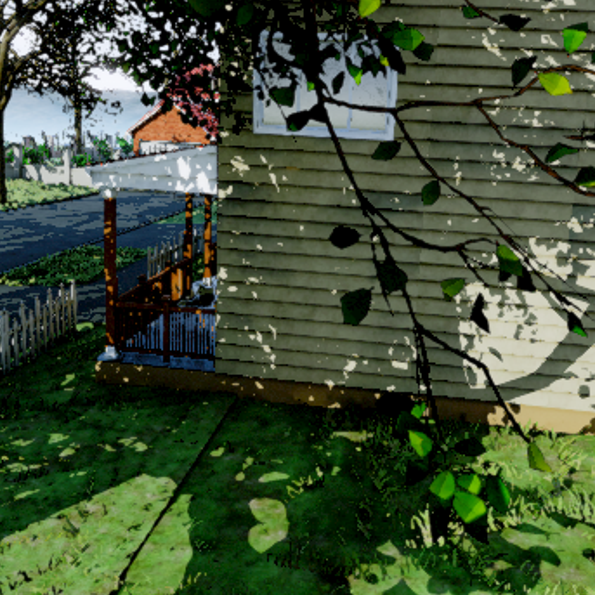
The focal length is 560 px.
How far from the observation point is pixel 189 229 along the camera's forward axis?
1194 cm

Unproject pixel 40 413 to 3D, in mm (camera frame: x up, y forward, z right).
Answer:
(-1586, 8523, -3624)

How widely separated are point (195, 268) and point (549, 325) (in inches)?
430

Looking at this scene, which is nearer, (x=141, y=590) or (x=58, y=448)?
(x=141, y=590)

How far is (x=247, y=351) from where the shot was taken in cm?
878

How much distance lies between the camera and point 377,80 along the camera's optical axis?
7280 millimetres

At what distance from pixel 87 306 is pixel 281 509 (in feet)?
27.8

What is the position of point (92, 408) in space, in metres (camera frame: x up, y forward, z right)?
(-1.55, 8.66, -2.95)

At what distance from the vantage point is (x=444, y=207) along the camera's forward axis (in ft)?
24.8

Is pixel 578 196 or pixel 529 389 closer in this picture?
pixel 578 196

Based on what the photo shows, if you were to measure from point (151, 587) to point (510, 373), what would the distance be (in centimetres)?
532

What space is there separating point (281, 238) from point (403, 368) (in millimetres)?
2648

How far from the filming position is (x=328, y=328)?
331 inches

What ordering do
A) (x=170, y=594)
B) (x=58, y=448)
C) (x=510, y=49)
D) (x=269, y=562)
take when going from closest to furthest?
(x=170, y=594) < (x=269, y=562) < (x=510, y=49) < (x=58, y=448)

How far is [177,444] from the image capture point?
7722 millimetres

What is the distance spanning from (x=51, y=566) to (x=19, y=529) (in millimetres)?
716

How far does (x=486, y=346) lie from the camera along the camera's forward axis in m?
8.02

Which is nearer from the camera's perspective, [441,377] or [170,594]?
[170,594]

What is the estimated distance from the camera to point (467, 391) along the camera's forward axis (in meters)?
8.27

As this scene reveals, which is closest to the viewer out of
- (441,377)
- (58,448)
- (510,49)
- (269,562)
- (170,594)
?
(170,594)

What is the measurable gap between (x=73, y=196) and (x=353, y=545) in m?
29.3

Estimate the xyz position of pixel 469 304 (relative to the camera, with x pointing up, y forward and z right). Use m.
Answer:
(-0.07, 7.89, 2.49)

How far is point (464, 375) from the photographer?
8.21 meters
